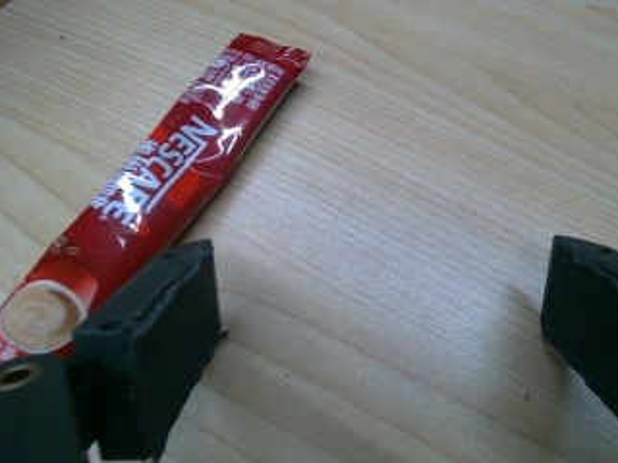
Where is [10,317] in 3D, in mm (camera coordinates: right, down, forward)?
(-60, 17, 90)

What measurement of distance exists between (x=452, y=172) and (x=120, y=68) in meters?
0.120

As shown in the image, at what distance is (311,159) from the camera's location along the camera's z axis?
127 millimetres

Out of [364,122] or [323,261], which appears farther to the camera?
[364,122]

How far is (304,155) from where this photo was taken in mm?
128

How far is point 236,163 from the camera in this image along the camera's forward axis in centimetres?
12.8

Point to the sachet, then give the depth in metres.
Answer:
(159, 182), 0.109 metres

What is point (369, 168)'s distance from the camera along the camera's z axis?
124mm

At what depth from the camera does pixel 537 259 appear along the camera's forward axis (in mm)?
105

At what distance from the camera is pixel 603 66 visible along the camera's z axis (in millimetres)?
137

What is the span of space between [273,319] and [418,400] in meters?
0.039

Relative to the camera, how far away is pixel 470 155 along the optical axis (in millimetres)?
123

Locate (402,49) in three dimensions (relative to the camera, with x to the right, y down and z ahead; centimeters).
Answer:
(3.4, -6.6, 14.8)

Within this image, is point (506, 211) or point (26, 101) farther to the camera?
point (26, 101)

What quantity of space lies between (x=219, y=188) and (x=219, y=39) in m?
0.067

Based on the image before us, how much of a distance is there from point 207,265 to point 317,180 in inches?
1.99

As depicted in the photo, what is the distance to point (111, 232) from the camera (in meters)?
0.100
